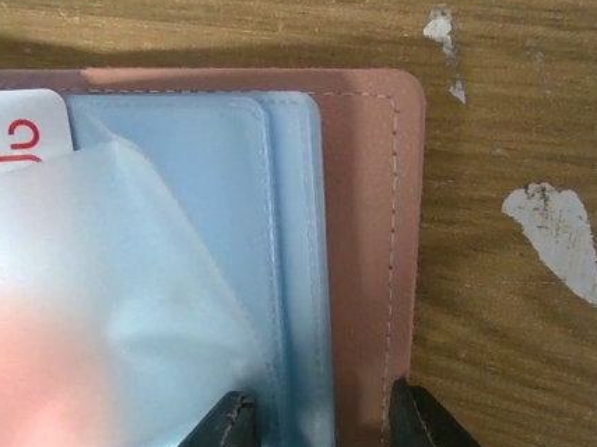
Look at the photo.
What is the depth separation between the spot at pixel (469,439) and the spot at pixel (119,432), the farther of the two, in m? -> about 0.029 m
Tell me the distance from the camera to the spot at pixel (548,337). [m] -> about 0.086 m
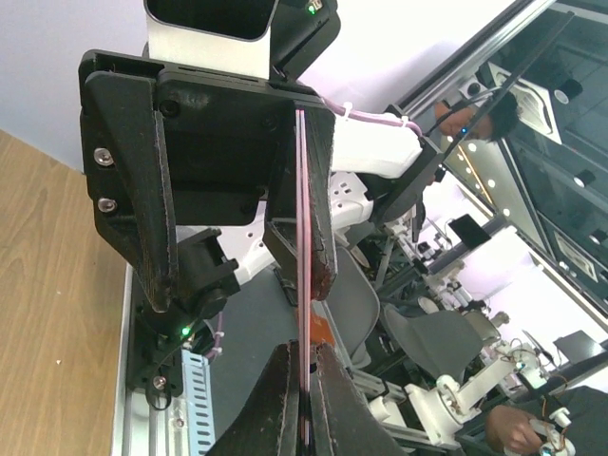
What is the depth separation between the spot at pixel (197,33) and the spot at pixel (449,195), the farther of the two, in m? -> about 4.001 m
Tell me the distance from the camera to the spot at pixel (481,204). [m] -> about 4.167 m
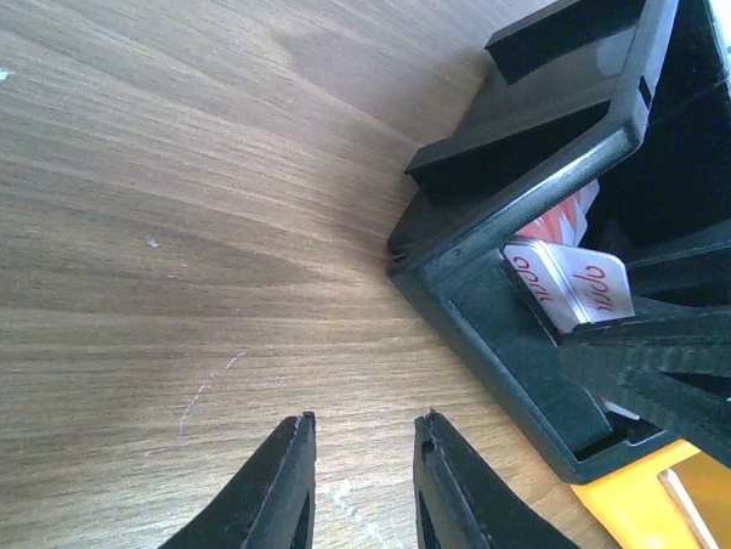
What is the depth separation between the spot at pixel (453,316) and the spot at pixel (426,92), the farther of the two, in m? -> about 0.058 m
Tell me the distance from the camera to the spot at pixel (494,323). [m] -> about 0.133 m
